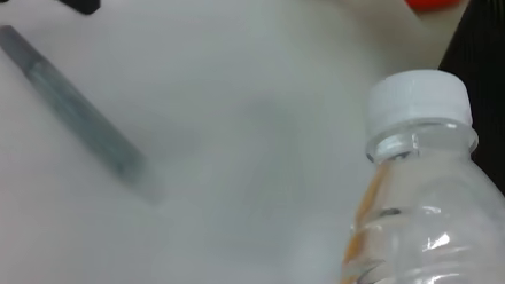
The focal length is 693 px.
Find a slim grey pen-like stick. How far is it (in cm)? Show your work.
Pixel: (69, 114)
Edge pixels: (57, 112), (78, 91)
Size in the image = √((78 − 57)² + (112 − 91)²) = 30 px
Actual size ≈ 1.5 cm
Distance from the camera = focal length × actual size ÷ size in the image = 693 × 1.5 ÷ 30 = 34.6 cm
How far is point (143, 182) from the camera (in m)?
0.344
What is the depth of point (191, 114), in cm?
37.2
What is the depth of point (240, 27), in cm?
41.3
